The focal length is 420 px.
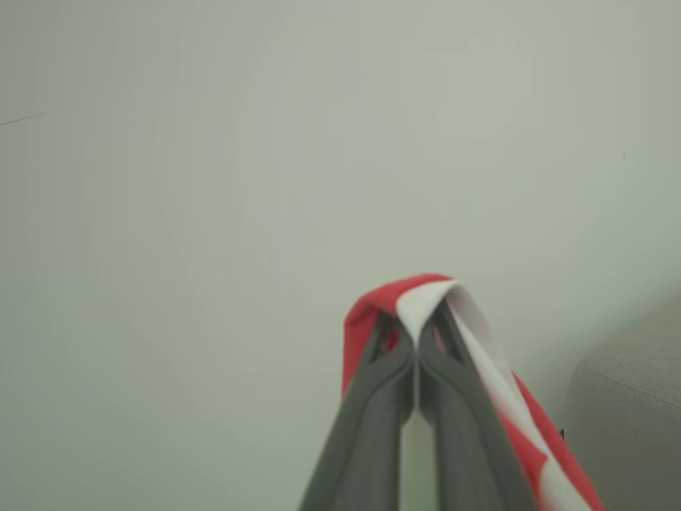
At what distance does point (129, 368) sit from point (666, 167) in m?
1.121

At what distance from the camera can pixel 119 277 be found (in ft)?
2.101

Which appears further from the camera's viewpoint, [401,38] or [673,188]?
[673,188]

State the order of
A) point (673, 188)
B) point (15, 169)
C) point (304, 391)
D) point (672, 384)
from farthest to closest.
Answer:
point (673, 188), point (304, 391), point (15, 169), point (672, 384)

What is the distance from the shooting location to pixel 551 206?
0.774m

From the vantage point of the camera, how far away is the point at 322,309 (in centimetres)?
70.3

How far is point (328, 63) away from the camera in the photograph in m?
0.658

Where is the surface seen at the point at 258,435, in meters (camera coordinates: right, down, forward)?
(-0.131, 0.295, 0.700)

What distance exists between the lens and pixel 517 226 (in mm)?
762

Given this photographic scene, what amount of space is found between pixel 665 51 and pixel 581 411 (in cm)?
79.1

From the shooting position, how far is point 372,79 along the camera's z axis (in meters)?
0.675

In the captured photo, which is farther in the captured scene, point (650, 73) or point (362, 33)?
point (650, 73)

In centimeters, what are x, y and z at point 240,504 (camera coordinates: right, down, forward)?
(-16.4, 41.2, 70.3)

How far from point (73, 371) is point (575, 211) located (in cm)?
90.0

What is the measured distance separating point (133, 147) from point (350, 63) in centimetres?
33.4

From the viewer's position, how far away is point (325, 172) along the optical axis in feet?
2.231

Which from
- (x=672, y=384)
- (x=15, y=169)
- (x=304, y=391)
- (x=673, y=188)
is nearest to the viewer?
(x=672, y=384)

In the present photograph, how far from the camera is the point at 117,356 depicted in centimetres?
64.8

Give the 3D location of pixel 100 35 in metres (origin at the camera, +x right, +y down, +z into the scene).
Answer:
(-0.306, -0.283, 0.594)

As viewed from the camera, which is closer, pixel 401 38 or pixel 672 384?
pixel 672 384

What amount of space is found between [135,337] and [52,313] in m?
0.105

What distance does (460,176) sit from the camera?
0.726 m

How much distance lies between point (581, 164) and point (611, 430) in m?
0.515
